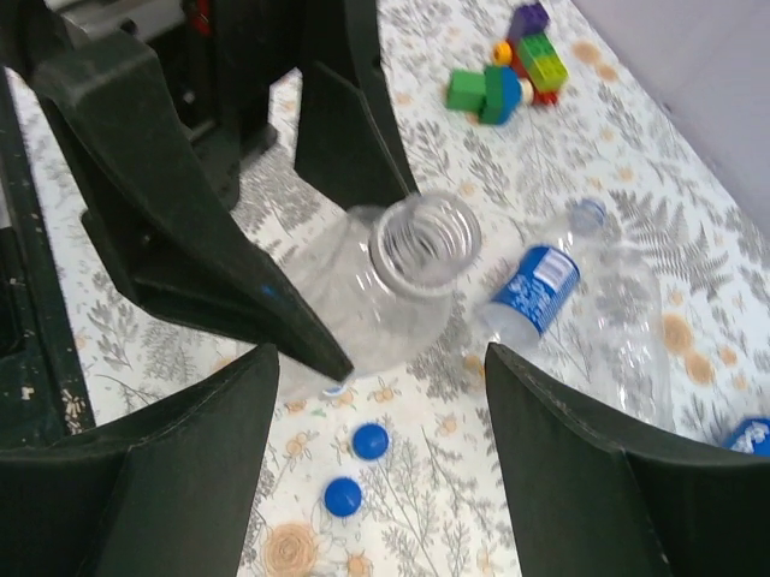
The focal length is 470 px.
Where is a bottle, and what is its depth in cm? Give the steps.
Pixel: (378, 275)
Edge pixels: (320, 318), (479, 228)
Apparent span = sqrt((479 - 320)^2 + (318 - 228)^2) = 183 px
True span ≈ 6.1 cm
Distance = focal length * true span / apparent span = 470 * 6.1 / 183 = 15.7 cm
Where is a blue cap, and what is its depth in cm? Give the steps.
Pixel: (343, 492)
Edge pixels: (329, 511), (357, 483)
Apparent span = sqrt((357 - 329)^2 + (511 - 483)^2) = 40 px
True span ≈ 3.0 cm
Distance = focal length * true span / apparent span = 470 * 3.0 / 40 = 35.2 cm
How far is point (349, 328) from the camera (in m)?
0.160
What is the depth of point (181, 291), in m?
0.149
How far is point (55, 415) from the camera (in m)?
0.389
